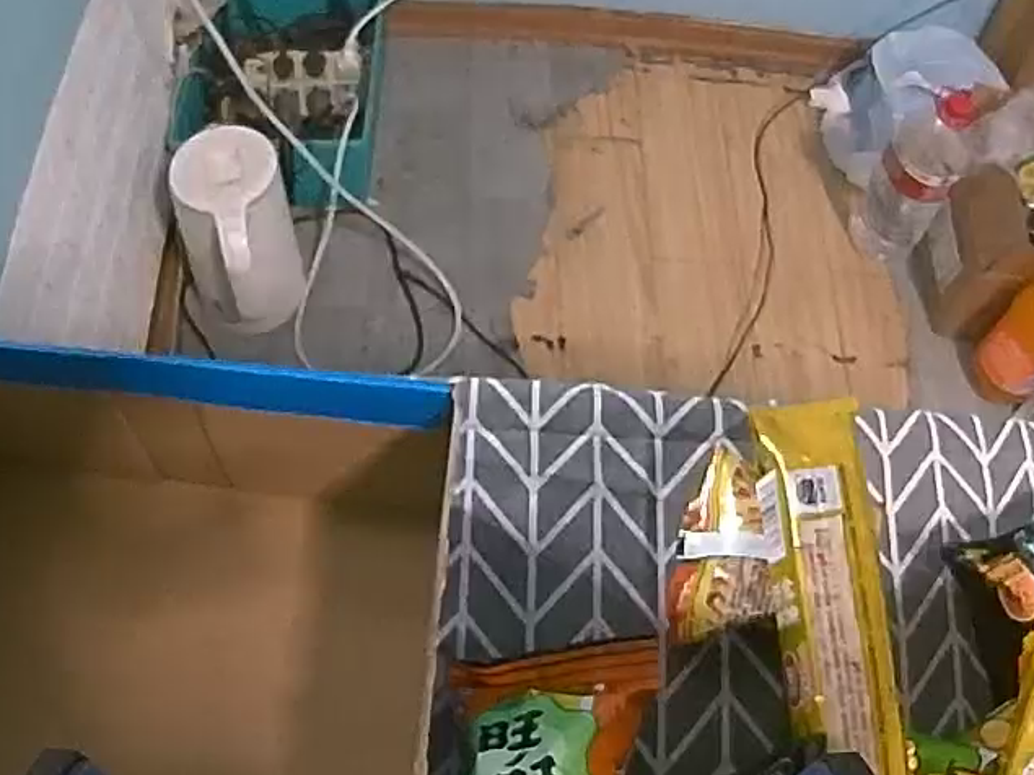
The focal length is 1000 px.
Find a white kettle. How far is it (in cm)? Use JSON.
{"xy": [227, 191], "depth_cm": 101.7}
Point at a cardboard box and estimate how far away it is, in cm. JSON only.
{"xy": [165, 565], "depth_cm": 40.2}
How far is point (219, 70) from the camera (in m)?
1.26
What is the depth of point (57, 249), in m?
0.89
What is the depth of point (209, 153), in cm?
103.6
